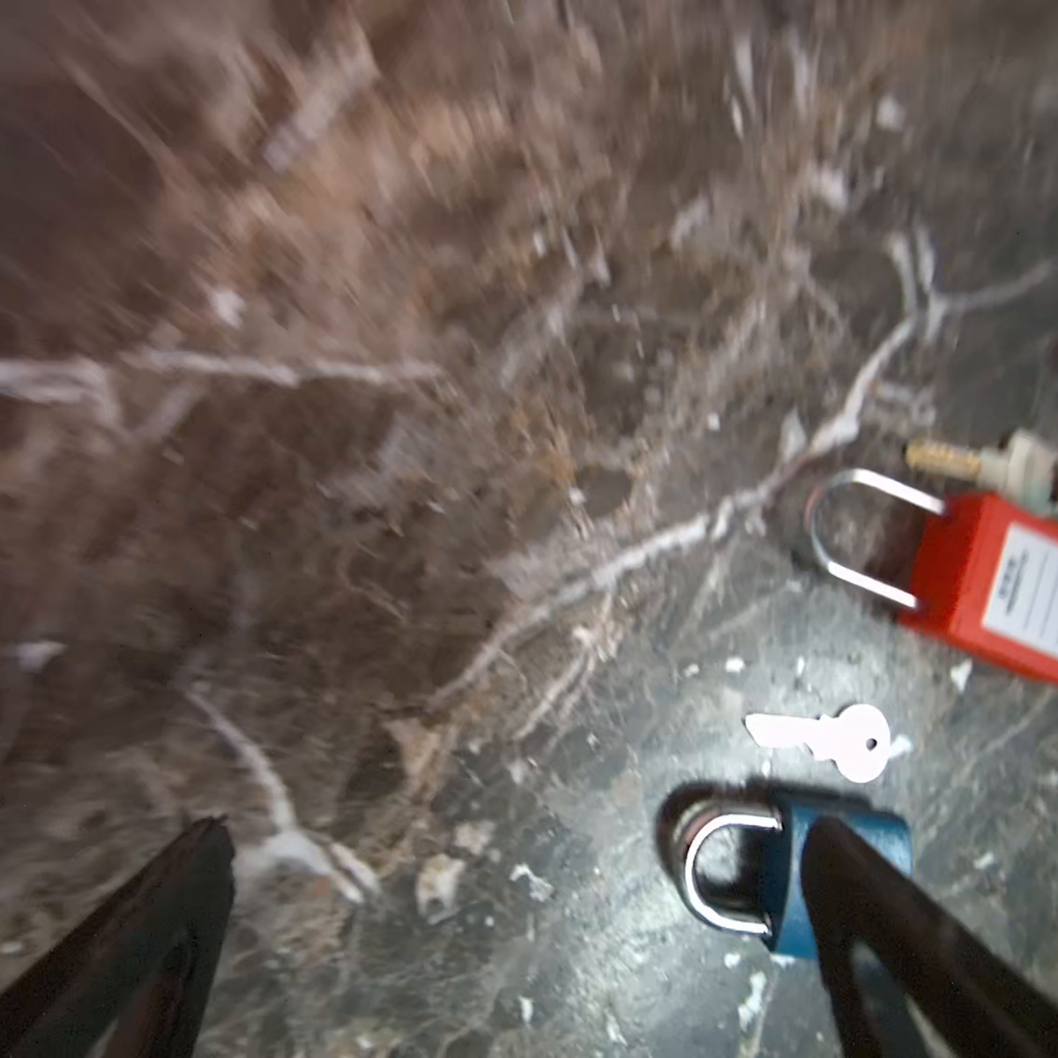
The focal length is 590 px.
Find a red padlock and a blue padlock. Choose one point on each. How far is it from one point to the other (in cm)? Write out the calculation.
Red padlock: pixel (1018, 585), depth ≈ 15.9 cm
Blue padlock: pixel (778, 916), depth ≈ 15.7 cm
Gap across the image ≈ 10.5 cm
Depth gap = 15.9 - 15.7 = 0.2 cm
Distance = √(gap across the image² + depth gap²) = √(10.5² + 0.2²) = 10.5 cm
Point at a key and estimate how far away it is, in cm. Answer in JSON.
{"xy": [848, 740], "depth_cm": 17.3}
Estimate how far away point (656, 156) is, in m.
0.180
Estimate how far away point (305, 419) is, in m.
0.167
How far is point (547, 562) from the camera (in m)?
0.170
